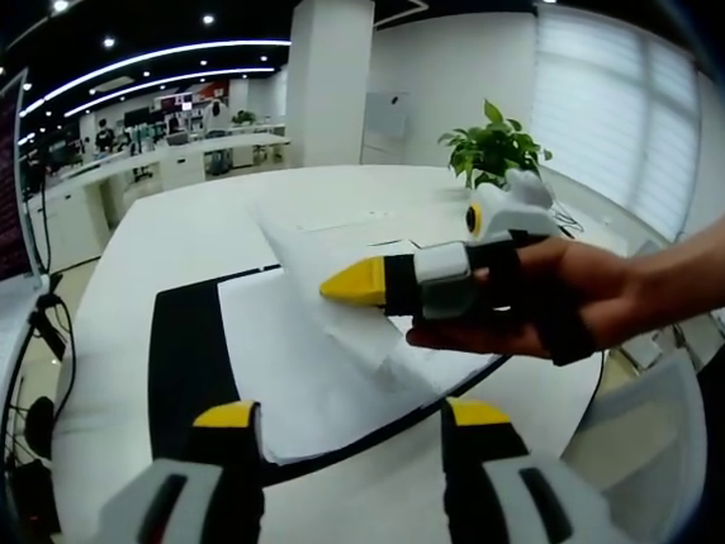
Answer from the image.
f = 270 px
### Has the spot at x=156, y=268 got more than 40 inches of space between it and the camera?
no

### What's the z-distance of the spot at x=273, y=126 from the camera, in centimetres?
449.3 centimetres, roughly.

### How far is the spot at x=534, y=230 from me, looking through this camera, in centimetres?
16.7 centimetres.

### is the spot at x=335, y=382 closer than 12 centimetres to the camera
no

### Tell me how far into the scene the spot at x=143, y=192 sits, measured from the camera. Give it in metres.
It's roughly 3.038 metres from the lens.

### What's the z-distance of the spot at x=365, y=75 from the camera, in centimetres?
The depth is 244.4 centimetres.

